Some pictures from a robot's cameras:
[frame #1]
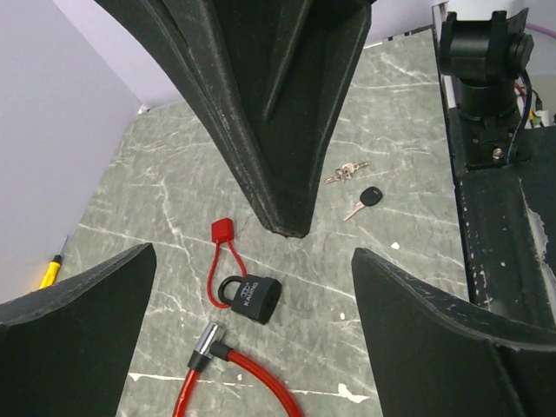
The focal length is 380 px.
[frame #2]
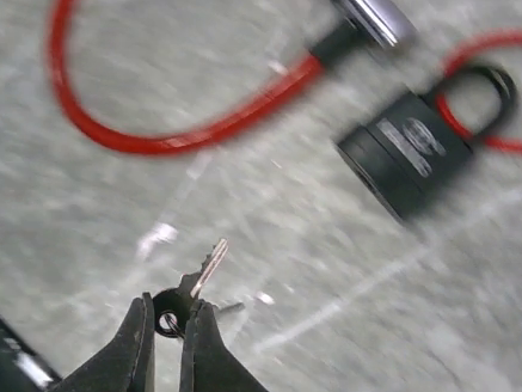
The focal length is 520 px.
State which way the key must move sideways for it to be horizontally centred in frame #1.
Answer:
Left
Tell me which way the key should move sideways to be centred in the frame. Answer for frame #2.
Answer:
Right
